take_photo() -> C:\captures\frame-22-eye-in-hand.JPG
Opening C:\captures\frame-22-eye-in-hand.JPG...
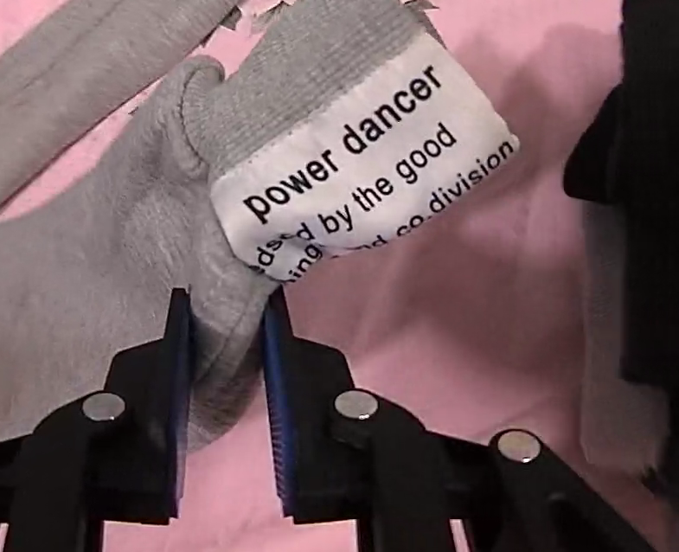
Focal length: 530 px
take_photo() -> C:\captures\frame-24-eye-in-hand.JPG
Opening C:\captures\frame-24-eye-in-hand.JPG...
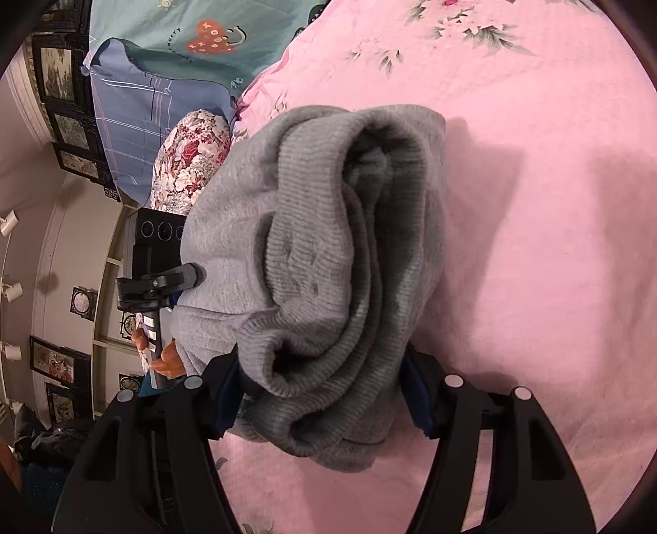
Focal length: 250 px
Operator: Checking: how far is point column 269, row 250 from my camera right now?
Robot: About 8.5cm.
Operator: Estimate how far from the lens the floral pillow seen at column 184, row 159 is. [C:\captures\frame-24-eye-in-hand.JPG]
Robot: About 59.0cm.
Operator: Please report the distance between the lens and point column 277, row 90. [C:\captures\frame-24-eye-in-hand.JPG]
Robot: About 38.9cm.
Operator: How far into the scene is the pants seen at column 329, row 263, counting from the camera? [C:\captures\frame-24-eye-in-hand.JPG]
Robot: About 7.2cm.
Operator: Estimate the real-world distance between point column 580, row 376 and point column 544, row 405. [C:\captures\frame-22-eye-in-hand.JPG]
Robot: About 1.8cm.
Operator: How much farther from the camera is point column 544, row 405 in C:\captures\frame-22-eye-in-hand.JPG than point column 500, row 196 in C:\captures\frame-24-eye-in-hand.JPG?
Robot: 10.2cm.
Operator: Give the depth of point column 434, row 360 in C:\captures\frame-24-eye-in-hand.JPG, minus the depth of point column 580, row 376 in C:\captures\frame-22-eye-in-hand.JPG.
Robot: -10.7cm.
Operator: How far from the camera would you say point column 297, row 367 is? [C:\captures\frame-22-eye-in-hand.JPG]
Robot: About 9.7cm.
